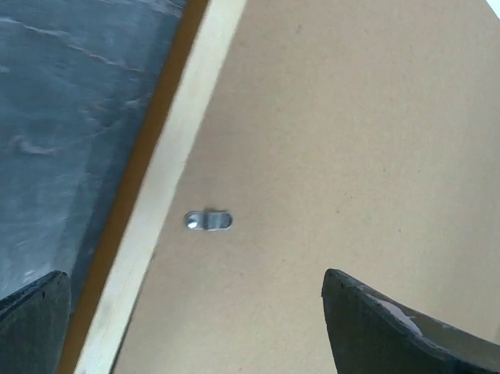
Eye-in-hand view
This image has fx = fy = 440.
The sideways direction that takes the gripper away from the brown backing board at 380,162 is left.
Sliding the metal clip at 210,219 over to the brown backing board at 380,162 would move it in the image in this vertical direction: up.
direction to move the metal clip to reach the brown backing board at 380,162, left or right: right
